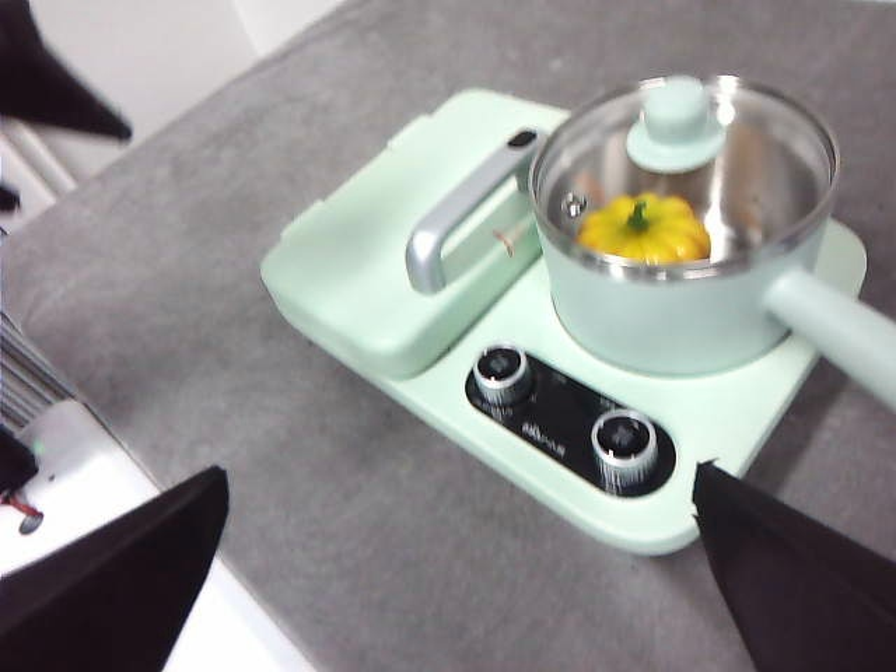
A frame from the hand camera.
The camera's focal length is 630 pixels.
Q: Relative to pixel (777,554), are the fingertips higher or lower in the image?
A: higher
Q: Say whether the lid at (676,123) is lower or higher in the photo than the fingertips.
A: higher
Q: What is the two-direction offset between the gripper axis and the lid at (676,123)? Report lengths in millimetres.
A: 106 millimetres to the right / 56 millimetres up
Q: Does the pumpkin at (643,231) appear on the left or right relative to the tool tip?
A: right
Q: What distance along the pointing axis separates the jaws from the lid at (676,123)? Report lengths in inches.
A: 8.8 inches
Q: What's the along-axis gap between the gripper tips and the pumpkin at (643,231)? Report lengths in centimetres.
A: 26.2 centimetres
